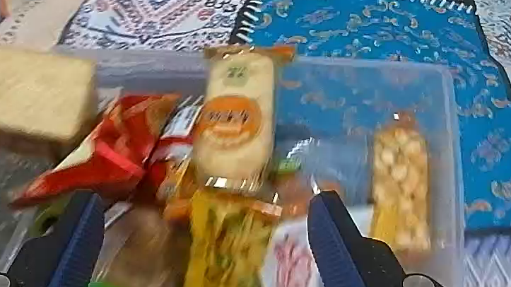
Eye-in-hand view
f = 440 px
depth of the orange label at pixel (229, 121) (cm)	19.9
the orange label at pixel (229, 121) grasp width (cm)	2.9
